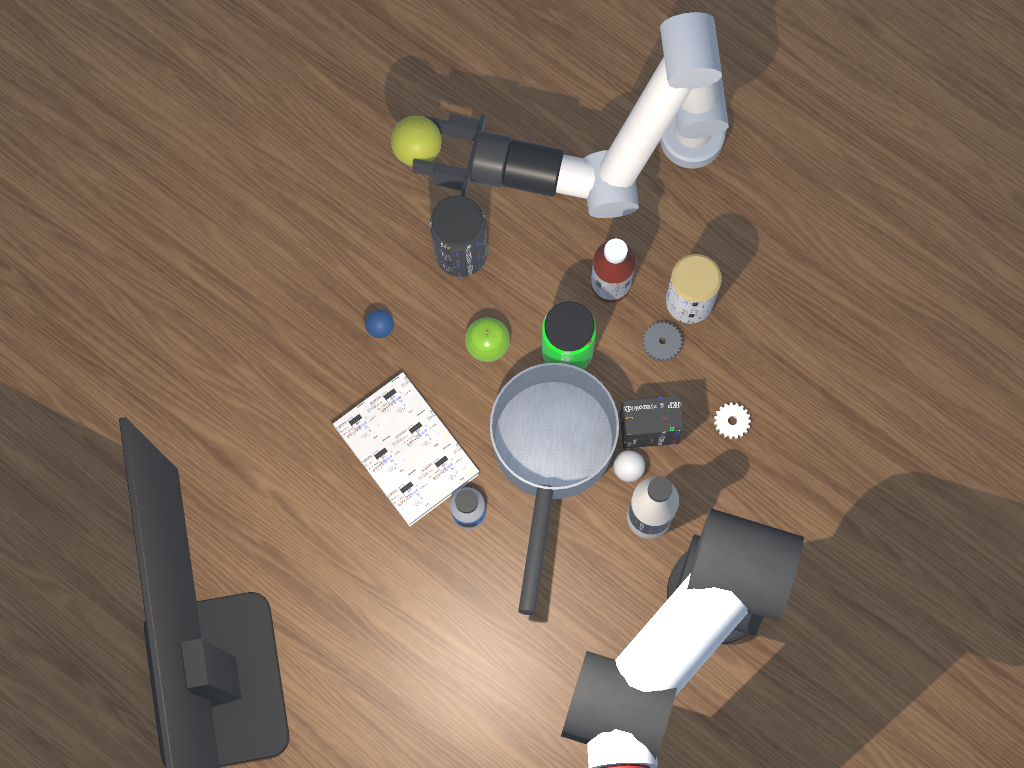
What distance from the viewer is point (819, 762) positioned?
8.342 feet

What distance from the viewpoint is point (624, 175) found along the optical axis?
8.425 feet

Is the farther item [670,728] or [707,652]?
[670,728]

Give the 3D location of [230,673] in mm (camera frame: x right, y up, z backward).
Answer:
(-363, -373, -2497)

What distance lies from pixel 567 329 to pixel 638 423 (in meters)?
0.156

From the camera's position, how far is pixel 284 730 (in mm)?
2549

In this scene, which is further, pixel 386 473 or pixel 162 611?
pixel 386 473

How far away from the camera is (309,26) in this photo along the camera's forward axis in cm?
277.6

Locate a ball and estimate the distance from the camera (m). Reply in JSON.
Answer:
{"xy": [379, 323], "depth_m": 2.638}

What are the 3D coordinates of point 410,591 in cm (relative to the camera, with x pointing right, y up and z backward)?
(-13.6, -27.8, -259.7)

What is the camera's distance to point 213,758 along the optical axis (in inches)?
94.82

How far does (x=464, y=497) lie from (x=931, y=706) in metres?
0.676

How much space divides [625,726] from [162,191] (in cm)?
104.4

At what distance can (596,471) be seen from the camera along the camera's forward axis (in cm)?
253.4

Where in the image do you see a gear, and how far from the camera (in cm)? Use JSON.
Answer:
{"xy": [729, 428], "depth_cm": 263.4}

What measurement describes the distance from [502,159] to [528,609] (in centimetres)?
60.1

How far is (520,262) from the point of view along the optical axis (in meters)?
2.696

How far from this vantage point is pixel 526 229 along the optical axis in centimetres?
270.6
